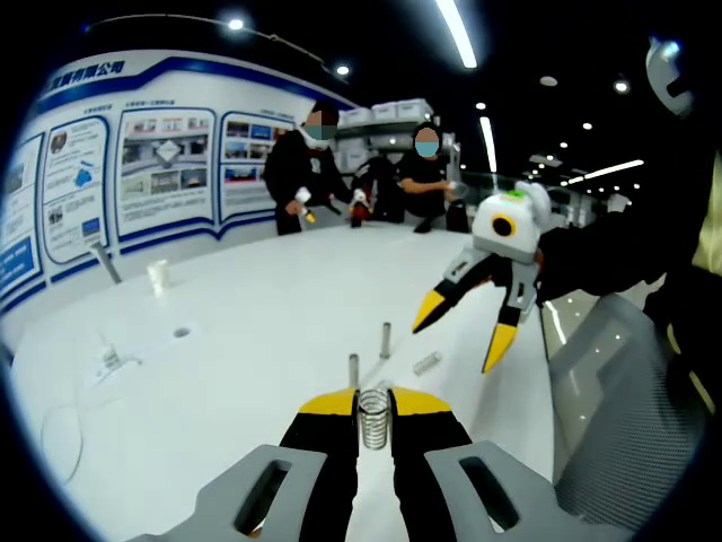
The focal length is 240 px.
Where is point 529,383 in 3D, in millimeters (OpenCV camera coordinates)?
(237, 155, 264)

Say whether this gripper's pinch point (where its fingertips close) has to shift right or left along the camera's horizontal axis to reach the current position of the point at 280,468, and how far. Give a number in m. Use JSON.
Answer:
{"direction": "left", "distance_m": 0.028}

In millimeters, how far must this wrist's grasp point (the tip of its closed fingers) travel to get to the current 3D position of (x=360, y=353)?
242

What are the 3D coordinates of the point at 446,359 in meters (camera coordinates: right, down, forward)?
(0.121, 0.126, 0.335)

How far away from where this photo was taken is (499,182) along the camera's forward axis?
4.247 metres

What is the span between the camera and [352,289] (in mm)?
583

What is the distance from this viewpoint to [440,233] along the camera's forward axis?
1469 millimetres

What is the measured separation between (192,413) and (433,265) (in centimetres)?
76.1

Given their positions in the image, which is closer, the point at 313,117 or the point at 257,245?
the point at 257,245

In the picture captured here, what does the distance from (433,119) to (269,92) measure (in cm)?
185.3

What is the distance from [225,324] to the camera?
396mm

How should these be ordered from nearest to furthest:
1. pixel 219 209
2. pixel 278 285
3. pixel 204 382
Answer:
pixel 204 382 → pixel 278 285 → pixel 219 209

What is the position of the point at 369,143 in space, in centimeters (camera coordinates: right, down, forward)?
(4.2, -218.7, 351.9)

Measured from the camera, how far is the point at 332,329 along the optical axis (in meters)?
0.413

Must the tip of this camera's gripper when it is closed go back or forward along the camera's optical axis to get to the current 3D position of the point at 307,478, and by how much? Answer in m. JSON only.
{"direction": "back", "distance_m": 0.073}

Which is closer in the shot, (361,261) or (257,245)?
(361,261)

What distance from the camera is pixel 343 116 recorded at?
2364 millimetres

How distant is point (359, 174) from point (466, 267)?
2.312 m

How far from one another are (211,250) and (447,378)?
7.389ft

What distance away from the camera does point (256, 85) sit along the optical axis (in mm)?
1647

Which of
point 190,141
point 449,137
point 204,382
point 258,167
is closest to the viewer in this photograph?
point 204,382

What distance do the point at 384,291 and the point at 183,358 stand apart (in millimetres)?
456

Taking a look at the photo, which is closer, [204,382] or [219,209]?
[204,382]

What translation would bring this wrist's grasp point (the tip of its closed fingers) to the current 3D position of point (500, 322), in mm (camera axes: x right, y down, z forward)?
(125, -15, 86)

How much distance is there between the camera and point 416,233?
140.4 centimetres

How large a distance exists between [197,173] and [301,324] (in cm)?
199.0

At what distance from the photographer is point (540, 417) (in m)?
0.203
